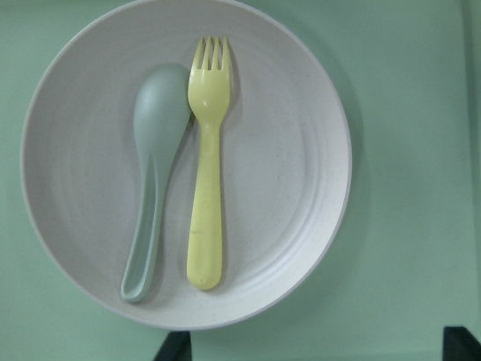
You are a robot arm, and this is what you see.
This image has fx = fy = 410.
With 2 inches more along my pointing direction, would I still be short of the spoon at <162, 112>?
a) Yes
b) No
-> a) Yes
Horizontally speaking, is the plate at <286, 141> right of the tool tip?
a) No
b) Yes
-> a) No
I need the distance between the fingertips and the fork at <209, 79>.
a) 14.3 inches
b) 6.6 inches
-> b) 6.6 inches
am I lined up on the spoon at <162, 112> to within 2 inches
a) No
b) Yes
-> a) No
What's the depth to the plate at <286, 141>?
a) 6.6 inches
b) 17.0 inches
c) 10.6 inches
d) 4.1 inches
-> c) 10.6 inches
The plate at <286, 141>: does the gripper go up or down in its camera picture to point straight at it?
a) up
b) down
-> a) up
